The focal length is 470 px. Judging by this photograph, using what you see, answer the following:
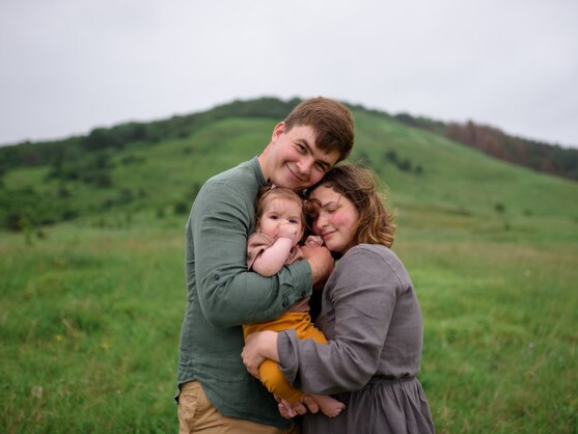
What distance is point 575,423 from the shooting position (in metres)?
4.34

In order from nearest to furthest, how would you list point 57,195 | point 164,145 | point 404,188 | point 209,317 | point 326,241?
point 209,317
point 326,241
point 57,195
point 404,188
point 164,145

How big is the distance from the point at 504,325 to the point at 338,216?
575 cm

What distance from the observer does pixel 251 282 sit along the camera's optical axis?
207cm

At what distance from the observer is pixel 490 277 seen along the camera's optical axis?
10479 mm

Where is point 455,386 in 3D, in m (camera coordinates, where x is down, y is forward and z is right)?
(1.82, 5.07, 1.79)

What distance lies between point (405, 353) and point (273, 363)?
2.19 ft

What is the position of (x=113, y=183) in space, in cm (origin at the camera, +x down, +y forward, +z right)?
(-292, 4142, -1517)

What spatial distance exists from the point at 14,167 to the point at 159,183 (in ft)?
70.6

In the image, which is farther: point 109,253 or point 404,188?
point 404,188

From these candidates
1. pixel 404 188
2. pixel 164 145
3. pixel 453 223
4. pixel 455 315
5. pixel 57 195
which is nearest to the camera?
pixel 455 315

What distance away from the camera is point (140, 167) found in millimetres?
45587

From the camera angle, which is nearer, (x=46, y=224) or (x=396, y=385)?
(x=396, y=385)

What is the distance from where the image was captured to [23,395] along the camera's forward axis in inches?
180

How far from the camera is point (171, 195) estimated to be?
35.2 meters

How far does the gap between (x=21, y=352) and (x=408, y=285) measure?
5021mm

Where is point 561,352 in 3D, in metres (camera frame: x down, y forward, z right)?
(1.76, 6.11, 3.55)

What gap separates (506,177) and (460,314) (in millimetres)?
54862

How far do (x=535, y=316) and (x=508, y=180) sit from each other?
5321 cm

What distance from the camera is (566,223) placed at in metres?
31.0

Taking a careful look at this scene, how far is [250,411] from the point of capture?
2.35m

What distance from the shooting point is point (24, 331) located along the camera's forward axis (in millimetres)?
6099

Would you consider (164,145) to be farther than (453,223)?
Yes
